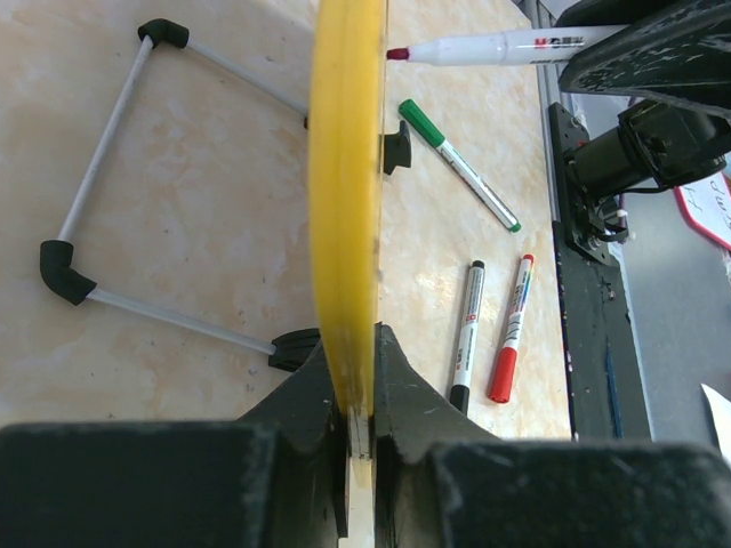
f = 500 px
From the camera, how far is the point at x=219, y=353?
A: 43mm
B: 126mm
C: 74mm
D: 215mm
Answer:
D
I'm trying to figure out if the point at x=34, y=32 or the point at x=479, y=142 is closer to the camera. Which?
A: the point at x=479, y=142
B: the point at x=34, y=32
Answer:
B
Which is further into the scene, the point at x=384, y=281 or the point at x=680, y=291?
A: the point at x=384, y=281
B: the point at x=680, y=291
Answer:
B
